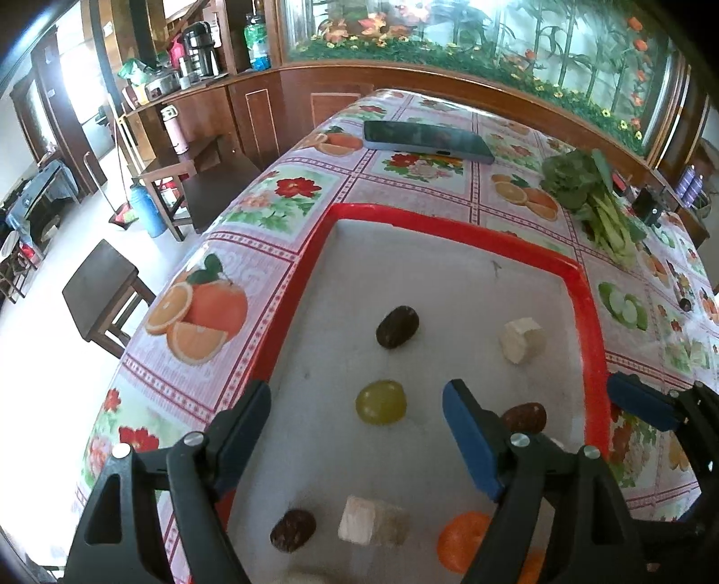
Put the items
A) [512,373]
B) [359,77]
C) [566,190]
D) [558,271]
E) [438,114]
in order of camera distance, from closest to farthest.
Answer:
[512,373] < [558,271] < [566,190] < [438,114] < [359,77]

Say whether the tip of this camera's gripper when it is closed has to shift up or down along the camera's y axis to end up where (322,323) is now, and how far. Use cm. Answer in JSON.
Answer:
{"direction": "up", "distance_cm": 2.6}

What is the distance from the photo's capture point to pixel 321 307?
0.567ft

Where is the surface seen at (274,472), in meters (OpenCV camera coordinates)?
(-0.043, 0.086, 0.122)

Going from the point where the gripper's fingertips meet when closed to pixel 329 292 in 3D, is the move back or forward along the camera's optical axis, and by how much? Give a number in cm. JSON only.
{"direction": "forward", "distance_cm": 4.8}

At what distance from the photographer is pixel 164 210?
109.4 centimetres

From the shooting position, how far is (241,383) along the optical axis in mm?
147

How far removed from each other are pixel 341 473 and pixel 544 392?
0.437 ft

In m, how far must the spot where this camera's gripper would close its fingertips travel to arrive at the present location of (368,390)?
0.008

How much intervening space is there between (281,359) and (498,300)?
14.8 centimetres

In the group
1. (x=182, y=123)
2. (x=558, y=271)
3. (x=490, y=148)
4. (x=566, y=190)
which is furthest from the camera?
(x=182, y=123)

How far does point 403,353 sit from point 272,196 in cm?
17.6

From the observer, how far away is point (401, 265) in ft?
0.62

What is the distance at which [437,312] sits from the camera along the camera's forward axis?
6.74 inches

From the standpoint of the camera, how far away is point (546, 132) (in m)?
0.76

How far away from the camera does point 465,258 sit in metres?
0.19

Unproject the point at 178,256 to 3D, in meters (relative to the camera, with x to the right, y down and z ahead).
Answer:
(-0.930, -0.276, 1.212)

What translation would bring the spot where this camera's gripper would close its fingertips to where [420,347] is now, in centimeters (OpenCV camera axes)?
(3.8, -1.2, 2.9)

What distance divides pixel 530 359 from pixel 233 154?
1419mm

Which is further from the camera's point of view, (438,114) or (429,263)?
(438,114)

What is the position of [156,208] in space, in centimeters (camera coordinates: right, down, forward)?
(-112.1, -56.8, 117.5)

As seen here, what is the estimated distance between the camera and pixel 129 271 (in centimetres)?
55.8

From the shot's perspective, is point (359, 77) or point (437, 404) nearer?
point (437, 404)

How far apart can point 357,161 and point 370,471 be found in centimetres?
27.9

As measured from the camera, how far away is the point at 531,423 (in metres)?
0.12

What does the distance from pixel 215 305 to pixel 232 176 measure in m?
0.80
